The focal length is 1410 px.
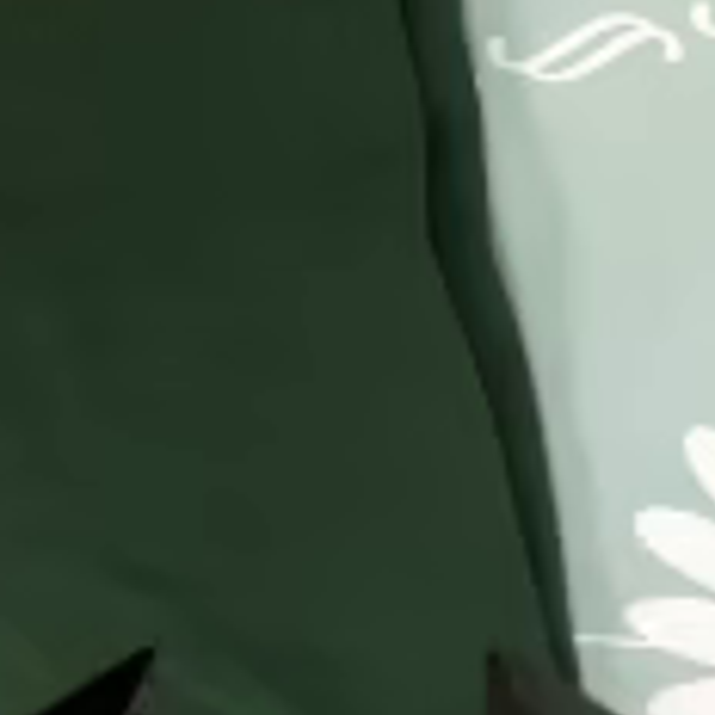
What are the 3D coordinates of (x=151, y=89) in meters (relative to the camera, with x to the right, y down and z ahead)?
(-0.040, -0.052, 0.276)

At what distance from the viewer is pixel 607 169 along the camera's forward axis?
24.1cm

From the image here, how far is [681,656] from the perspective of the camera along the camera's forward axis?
275 mm

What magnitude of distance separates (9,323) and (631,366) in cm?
14.3

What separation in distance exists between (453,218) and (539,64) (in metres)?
0.033

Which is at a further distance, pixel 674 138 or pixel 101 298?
pixel 101 298

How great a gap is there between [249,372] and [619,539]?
0.082 m

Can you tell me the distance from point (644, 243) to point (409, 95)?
0.048 m

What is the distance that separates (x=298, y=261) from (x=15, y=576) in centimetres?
12.9

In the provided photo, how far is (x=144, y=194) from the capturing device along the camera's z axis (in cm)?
28.6

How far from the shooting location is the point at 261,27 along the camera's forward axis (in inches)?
10.21

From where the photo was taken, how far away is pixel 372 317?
0.273 meters

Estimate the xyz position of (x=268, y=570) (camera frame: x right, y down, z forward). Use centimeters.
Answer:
(-2.0, 4.7, 31.2)

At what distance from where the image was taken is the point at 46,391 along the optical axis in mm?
320

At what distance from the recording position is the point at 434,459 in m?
0.279

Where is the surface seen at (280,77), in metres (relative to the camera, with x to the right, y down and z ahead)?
(-0.014, -0.052, 0.262)

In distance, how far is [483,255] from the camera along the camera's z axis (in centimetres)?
25.8

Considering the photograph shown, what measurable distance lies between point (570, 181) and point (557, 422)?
47 millimetres

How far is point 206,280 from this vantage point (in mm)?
288

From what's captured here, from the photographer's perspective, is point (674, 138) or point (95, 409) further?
point (95, 409)
